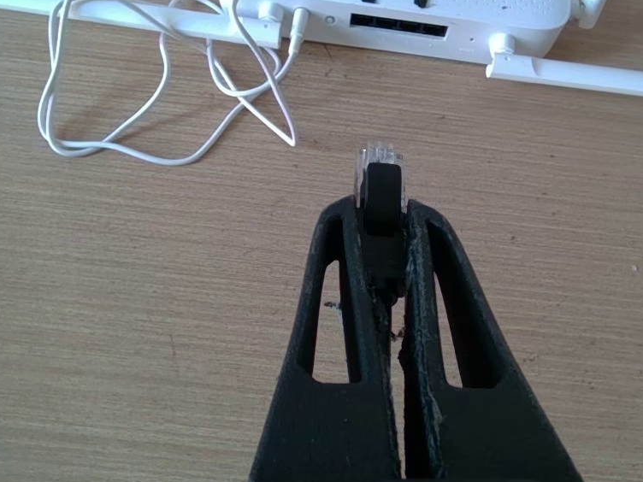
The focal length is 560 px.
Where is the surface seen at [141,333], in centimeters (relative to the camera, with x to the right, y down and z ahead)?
(-8.3, 4.3, 25.7)

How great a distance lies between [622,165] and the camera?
31.2cm

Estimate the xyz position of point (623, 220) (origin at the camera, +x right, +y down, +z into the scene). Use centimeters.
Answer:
(16.8, -1.1, 30.4)

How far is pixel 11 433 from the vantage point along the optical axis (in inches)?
9.44

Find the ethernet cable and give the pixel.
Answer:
(380, 175)

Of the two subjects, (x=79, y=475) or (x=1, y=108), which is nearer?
(x=79, y=475)

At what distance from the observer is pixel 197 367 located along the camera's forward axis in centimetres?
25.3

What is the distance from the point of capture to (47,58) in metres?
0.313

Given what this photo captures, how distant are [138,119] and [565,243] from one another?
0.240 metres

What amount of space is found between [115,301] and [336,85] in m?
0.166

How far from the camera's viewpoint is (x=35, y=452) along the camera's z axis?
9.35 inches

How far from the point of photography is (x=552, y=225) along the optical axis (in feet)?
0.971

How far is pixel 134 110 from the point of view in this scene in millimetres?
302

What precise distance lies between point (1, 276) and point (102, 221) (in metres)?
0.052

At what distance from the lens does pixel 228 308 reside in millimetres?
263

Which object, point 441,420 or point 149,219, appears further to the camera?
point 149,219

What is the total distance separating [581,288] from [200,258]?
198mm
